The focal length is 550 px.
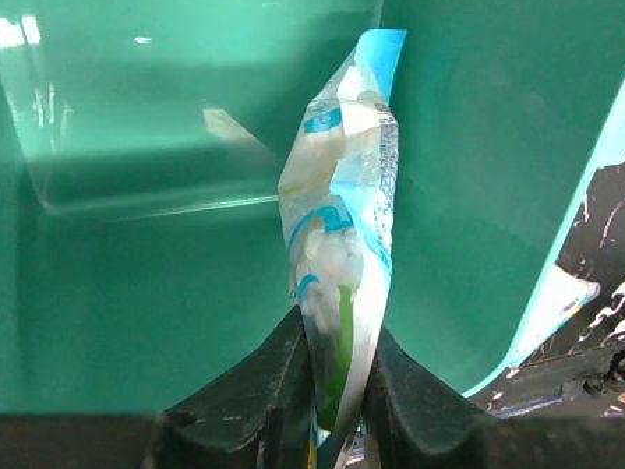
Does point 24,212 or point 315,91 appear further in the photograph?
point 315,91

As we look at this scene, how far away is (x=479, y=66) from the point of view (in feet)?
0.54

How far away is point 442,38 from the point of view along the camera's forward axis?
181mm

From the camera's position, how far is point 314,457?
11.2cm

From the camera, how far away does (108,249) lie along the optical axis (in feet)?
0.75

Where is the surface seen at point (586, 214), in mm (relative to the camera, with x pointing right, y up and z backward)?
(182, 13, -352)

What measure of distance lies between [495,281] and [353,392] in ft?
0.27

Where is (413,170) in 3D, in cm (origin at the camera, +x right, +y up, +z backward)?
(3.9, 2.4, -20.8)

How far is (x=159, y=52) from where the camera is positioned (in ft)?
0.67

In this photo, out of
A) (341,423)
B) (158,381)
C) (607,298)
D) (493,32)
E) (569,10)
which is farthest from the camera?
(607,298)

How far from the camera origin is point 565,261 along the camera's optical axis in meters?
0.38

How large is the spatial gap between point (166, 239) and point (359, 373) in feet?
0.50

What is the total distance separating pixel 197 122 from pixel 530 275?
0.467 ft

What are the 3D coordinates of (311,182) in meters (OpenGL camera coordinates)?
(0.000, 0.013, -0.137)

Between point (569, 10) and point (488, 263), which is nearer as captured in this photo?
point (569, 10)

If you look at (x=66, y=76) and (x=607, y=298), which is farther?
(x=607, y=298)

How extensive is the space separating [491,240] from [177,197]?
0.14m

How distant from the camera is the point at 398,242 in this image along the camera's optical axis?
0.729 feet

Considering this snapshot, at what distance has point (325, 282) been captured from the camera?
0.11 meters

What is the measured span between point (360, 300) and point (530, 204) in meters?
0.07

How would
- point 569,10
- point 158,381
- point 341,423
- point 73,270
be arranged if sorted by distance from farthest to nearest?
point 73,270 → point 158,381 → point 569,10 → point 341,423

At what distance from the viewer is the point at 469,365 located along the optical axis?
185 millimetres
